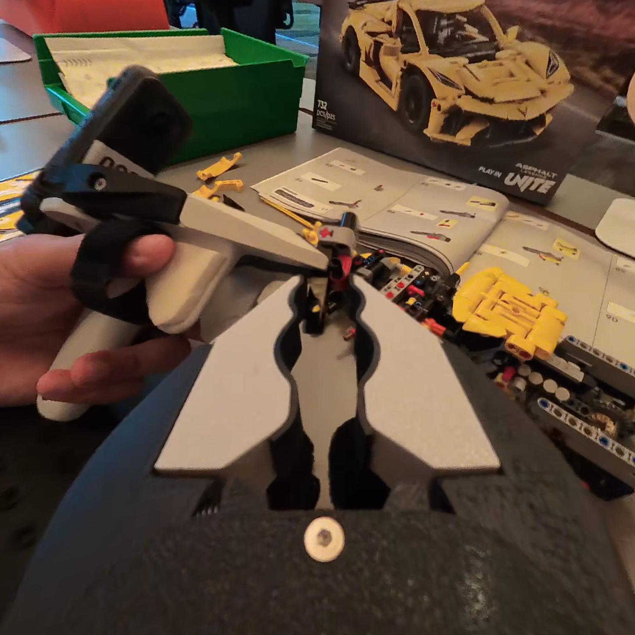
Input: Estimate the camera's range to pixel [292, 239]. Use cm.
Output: Approx. 13.8 centimetres
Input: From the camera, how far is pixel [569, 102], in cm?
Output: Approx. 35.5 centimetres
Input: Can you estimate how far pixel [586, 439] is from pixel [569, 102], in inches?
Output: Approx. 15.2 inches
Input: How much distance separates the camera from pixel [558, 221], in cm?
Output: Approx. 40.8 centimetres
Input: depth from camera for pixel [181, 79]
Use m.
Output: Approx. 0.373 metres
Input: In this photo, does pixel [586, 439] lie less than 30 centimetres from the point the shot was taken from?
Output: Yes
